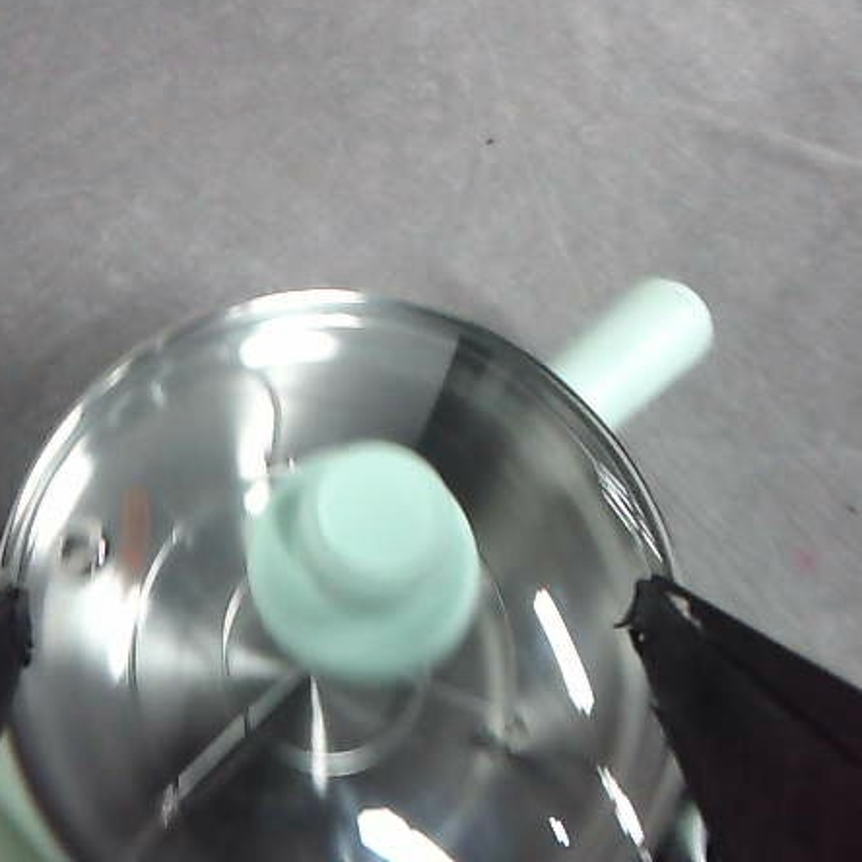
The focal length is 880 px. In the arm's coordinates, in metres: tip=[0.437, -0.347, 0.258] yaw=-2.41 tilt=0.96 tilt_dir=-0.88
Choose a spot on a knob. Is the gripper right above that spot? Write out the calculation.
Knob: at (364, 556)
Going straight down, the gripper lands at: (314, 779)
Error right in the image ~ 0.007 m
Error up in the image ~ 0.022 m
Image right, in the arm's axes = (cos(yaw), sin(yaw)) = (cos(-2.41), sin(-2.41)) = (-0.744, -0.668)
Image up, in the arm's axes = (-sin(yaw), cos(yaw)) = (0.668, -0.744)
Move = error right * image right + error up * image up = 0.007 * (-0.744, -0.668) + 0.022 * (0.668, -0.744) = (0.009, -0.021) m
Target = tip + move = (0.437, -0.347) + (0.009, -0.021) = (0.446, -0.368) m
Distance to move = sqrt(0.009**2 + (-0.021)**2) = 0.023 m
Lined up (within 0.02 m)? 0.023 >= 0.02, so no
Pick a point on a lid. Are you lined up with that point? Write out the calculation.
Lid: at (162, 515)
Going straight down, the gripper lands at: (314, 779)
Error right in the image ~ -0.039 m
Error up in the image ~ 0.057 m
Image right, in the arm's axes = (cos(yaw), sin(yaw)) = (cos(-2.41), sin(-2.41)) = (-0.744, -0.668)
Image up, in the arm's axes = (-sin(yaw), cos(yaw)) = (0.668, -0.744)
Move = error right * image right + error up * image up = -0.039 * (-0.744, -0.668) + 0.057 * (0.668, -0.744) = (0.067, -0.016) m
Target = tip + move = (0.437, -0.347) + (0.067, -0.016) = (0.504, -0.363) m
Distance to move = sqrt(0.067**2 + (-0.016)**2) = 0.069 m
Lined up (within 0.02 m)? 0.069 >= 0.02, so no
